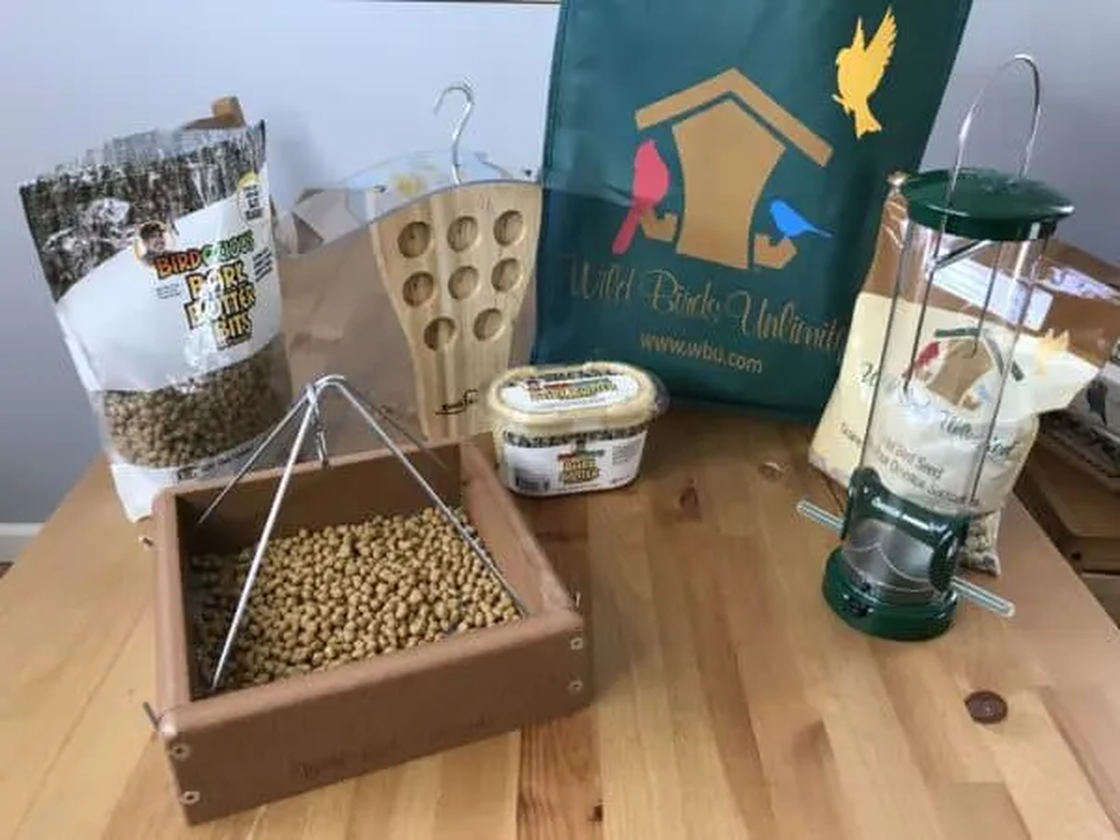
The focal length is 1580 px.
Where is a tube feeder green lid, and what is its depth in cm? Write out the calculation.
Pixel: (986, 204)
Opposite edges: (904, 196), (1070, 213)
Apparent size = √((1070 - 904)² + (213 - 196)²) = 167 px
True size ≈ 10.8 cm
Depth = focal length × true size / apparent size = 1580 × 10.8 / 167 = 102.2 cm
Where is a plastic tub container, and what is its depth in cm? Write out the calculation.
Pixel: (572, 426)
Opposite edges: (495, 443), (667, 404)
Apparent size = √((667 - 495)² + (443 - 404)²) = 176 px
True size ≈ 13.8 cm
Depth = focal length × true size / apparent size = 1580 × 13.8 / 176 = 123.9 cm
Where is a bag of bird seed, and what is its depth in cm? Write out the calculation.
Pixel: (167, 299)
Opposite edges: (148, 135), (189, 475)
Apparent size = √((189 - 148)² + (475 - 135)²) = 342 px
True size ≈ 24.6 cm
Depth = focal length × true size / apparent size = 1580 × 24.6 / 342 = 113.6 cm
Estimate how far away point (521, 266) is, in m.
1.273
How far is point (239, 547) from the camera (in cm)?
116.5
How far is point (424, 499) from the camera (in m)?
1.199
